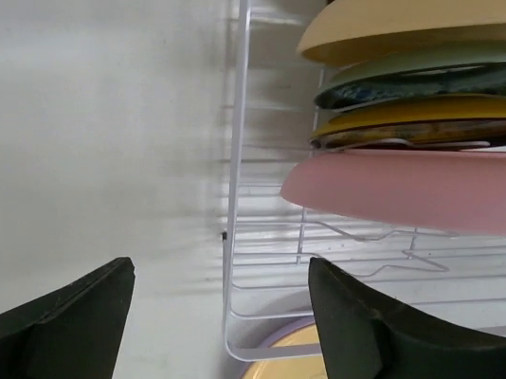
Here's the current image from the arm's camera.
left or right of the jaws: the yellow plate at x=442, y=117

Confirmed: right.

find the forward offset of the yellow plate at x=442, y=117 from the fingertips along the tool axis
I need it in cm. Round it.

It's 8 cm.

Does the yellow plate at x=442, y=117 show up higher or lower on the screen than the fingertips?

The yellow plate at x=442, y=117 is higher in the picture.

